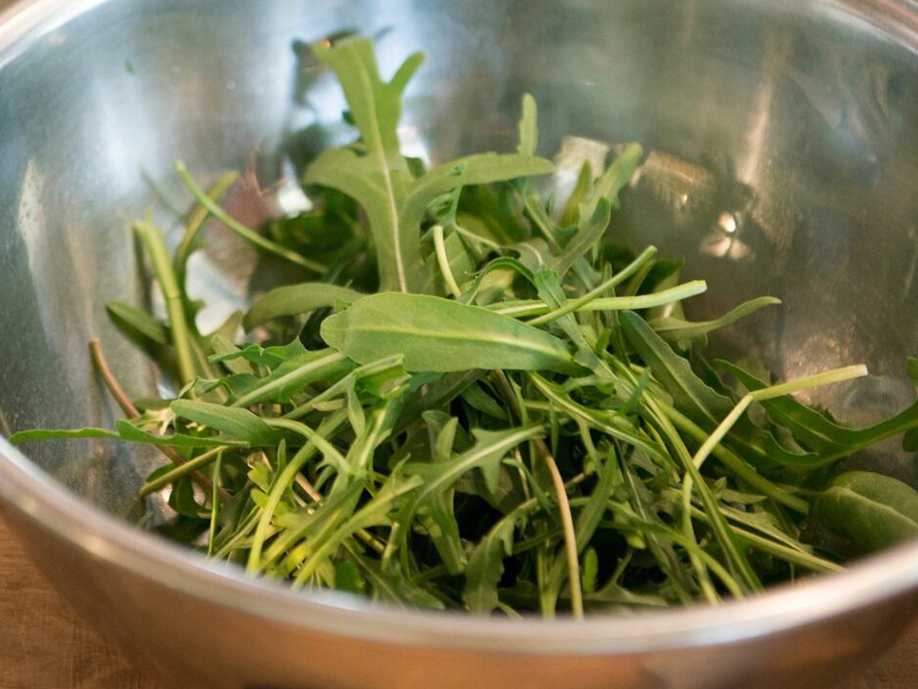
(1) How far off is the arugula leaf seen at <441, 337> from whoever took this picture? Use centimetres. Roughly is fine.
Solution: About 49 centimetres.
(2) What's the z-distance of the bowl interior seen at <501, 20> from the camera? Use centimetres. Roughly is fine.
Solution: Looks like 60 centimetres.
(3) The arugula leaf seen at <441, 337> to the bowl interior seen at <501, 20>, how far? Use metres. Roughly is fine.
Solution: The distance is about 0.14 metres.
